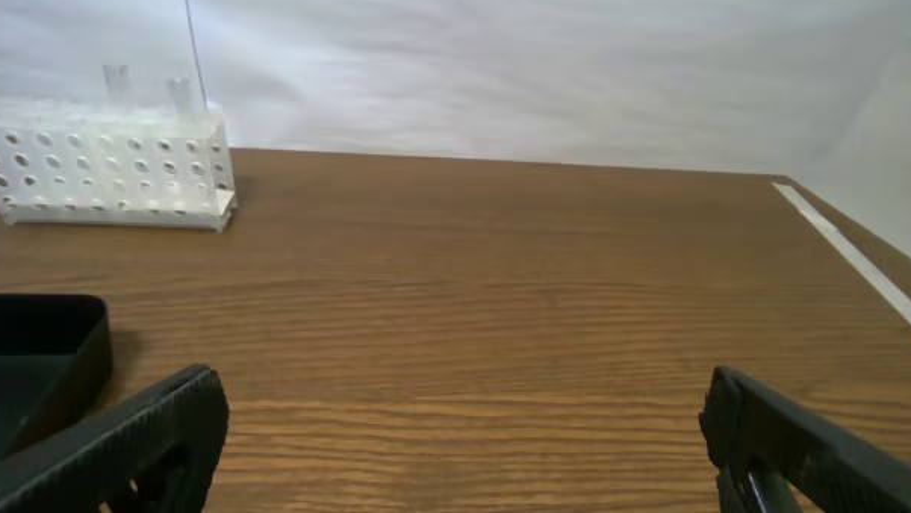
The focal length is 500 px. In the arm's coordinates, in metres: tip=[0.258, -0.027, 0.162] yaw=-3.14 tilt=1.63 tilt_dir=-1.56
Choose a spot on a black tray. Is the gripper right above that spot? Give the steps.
Black tray: pixel (43, 345)
Going straight down, the gripper lands: below the picture
Gap right in the picture ≈ -0.256 m
Gap up in the picture ≈ 0.138 m
Picture right, in the arm's axes = (cos(yaw), sin(yaw)) = (cos(-3.14), sin(-3.14)) = (-1.000, -0.002)
Picture up, in the arm's axes = (-sin(yaw), cos(yaw)) = (0.002, -1.000)
Move = gap right * picture right + gap up * picture up = -0.256 * (-1.000, -0.002) + 0.138 * (0.002, -1.000) = (0.256, -0.137) m
Target = tip + move = (0.258, -0.027) + (0.256, -0.137) = (0.514, -0.164) m
Length of the move = sqrt(0.256^2 + (-0.137)^2) = 0.290 m
Lined up (within 0.02 m)? 0.290 >= 0.02, so no
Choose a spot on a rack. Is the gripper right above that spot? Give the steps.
Rack: pixel (111, 165)
Going straight down, the gripper lands: below the picture
Gap right in the picture ≈ -0.304 m
Gap up in the picture ≈ 0.288 m
Picture right, in the arm's axes = (cos(yaw), sin(yaw)) = (cos(-3.14), sin(-3.14)) = (-1.000, -0.002)
Picture up, in the arm's axes = (-sin(yaw), cos(yaw)) = (0.002, -1.000)
Move = gap right * picture right + gap up * picture up = -0.304 * (-1.000, -0.002) + 0.288 * (0.002, -1.000) = (0.305, -0.287) m
Target = tip + move = (0.258, -0.027) + (0.305, -0.287) = (0.563, -0.314) m
Length of the move = sqrt(0.305^2 + (-0.287)^2) = 0.419 m
Lined up (within 0.02 m)? 0.419 >= 0.02, so no
